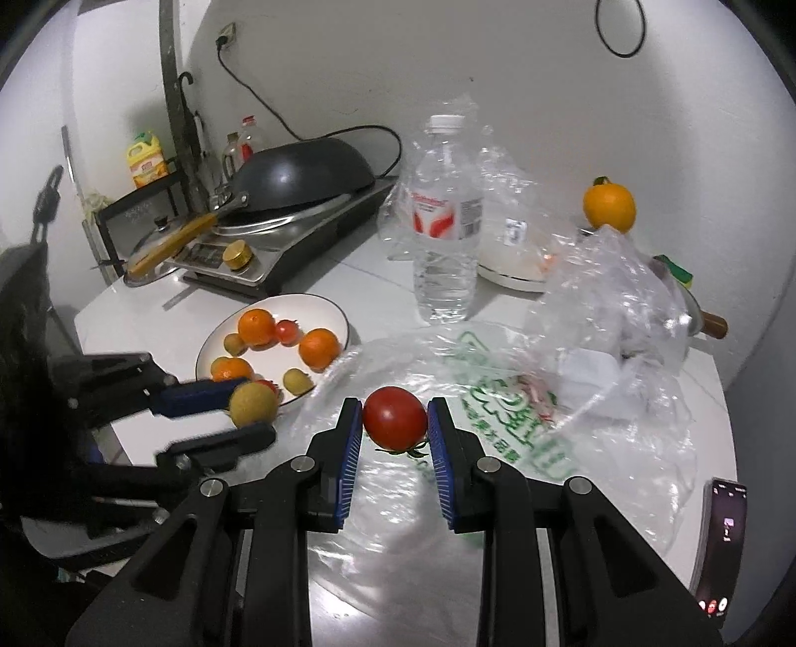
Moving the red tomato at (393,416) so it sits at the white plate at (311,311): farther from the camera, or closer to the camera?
farther

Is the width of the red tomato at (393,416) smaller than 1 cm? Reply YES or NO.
NO

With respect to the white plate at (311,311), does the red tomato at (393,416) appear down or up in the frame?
down

